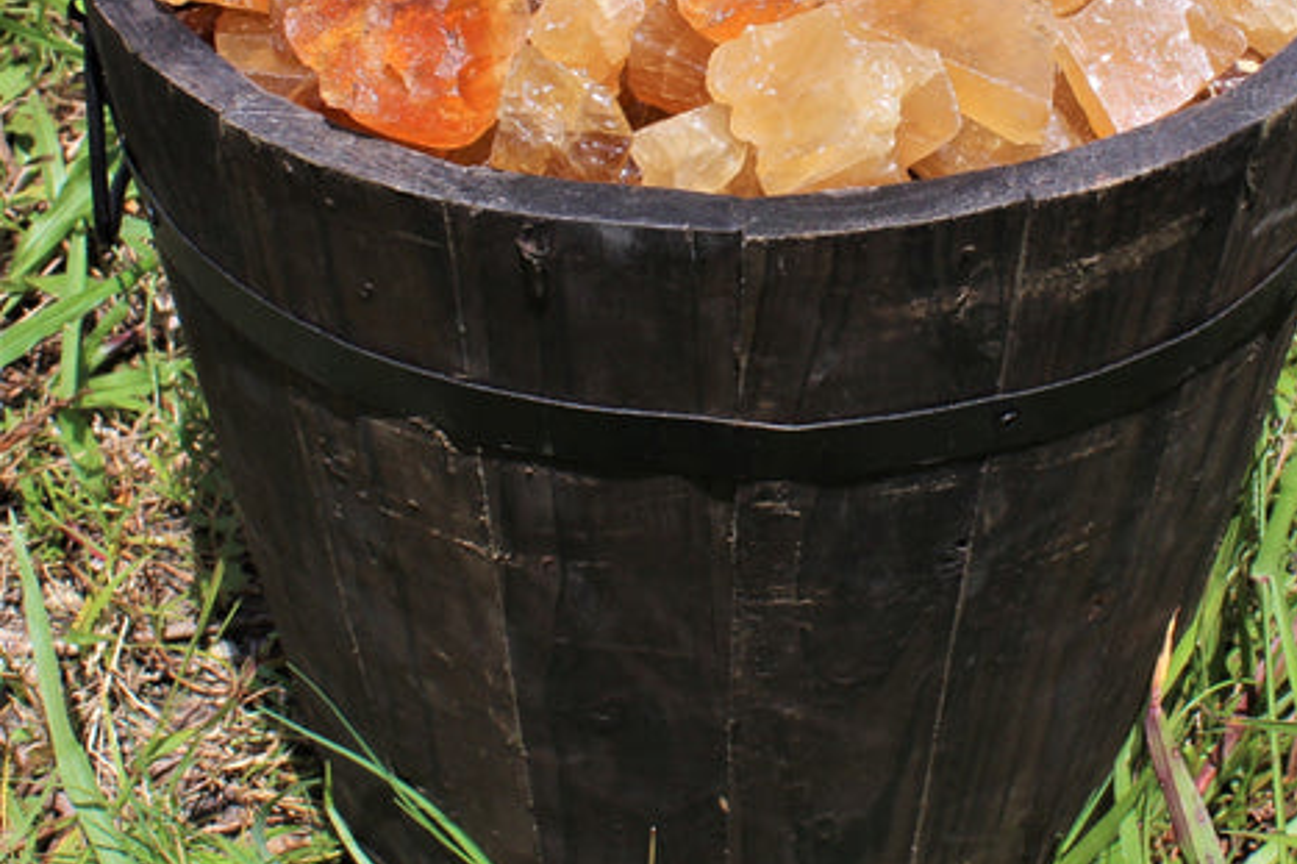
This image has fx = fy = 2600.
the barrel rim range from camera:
24.4 inches.
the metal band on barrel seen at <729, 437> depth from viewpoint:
25.6 inches.
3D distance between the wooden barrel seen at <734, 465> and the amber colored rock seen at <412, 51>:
5.2 inches.
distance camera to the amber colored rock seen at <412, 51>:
25.8 inches.
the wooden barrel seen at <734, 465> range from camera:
25.9 inches.
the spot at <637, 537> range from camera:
26.7 inches.
